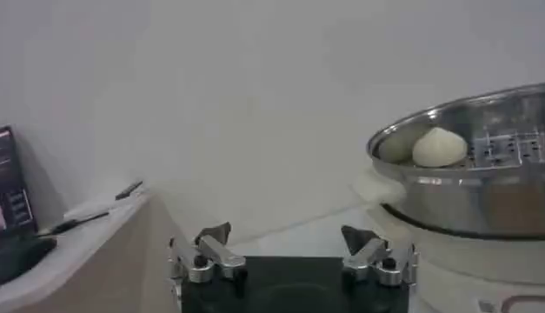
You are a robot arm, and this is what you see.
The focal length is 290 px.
1. Can you tell how far the steamer at pixel (483,185) is from the camera?
25.0 cm
2. Is it the surface at (113,156) or the surface at (403,129) that's closer to the camera?
the surface at (403,129)
3. Give the depth of the surface at (46,203) relative to the camera.
70.4 cm
4. What's the depth to the surface at (302,183)?
70.2 cm
5. which one is more distant the surface at (401,188) or the surface at (18,64)
the surface at (18,64)
6. Along the viewing direction, how far away is the surface at (163,14)?
60.4 cm
